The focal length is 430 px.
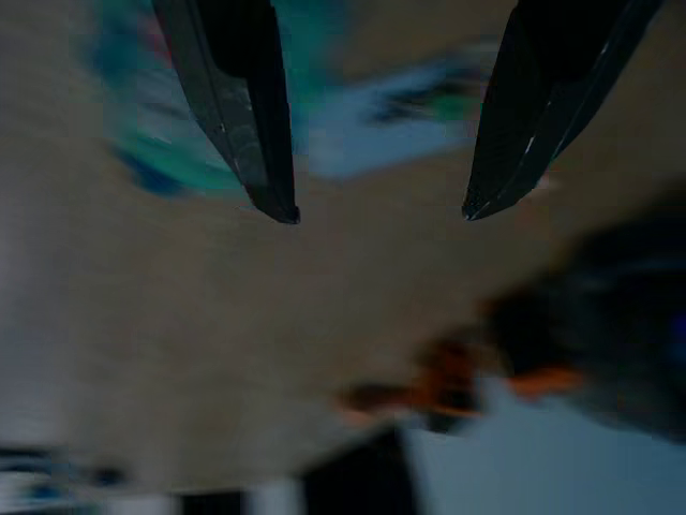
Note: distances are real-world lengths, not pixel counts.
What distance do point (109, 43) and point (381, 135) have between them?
0.391 ft

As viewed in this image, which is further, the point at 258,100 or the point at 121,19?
the point at 121,19

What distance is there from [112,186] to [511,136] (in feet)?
0.630

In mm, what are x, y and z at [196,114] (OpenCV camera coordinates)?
(-26, -26, 74)

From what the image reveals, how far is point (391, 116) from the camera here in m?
0.201

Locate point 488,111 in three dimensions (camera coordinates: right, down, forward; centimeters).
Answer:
(3.2, -3.4, 9.5)

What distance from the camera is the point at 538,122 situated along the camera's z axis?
0.238 feet

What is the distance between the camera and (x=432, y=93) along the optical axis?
0.641 ft

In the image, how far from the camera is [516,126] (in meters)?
0.081

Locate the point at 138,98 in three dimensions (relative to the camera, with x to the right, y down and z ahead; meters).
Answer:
(-0.082, -0.066, 0.169)

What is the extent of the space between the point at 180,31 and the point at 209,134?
0.018 metres

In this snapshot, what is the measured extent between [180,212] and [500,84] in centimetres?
18.8

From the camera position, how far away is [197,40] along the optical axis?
6.2 cm

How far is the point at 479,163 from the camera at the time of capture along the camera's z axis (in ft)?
0.333

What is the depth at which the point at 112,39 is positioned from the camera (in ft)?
0.491

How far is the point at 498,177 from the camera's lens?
0.296ft

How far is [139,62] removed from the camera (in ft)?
0.516

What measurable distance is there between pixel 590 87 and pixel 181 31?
0.064m

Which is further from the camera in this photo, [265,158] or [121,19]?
[121,19]
